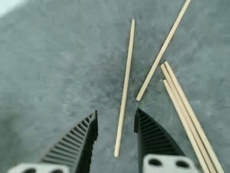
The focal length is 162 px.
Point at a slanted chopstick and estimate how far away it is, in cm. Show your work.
Position in the image: (125, 90)
Edge pixels: (116, 156), (134, 18)
Size in the image = sqrt((134 - 116)**2 + (156 - 18)**2) = 139 px
Actual size ~ 18.7 cm
Distance = focal length * actual size / size in the image = 162 * 18.7 / 139 = 21.8 cm
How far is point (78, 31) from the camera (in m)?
0.245
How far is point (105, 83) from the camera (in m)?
0.219
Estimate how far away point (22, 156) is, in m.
0.217
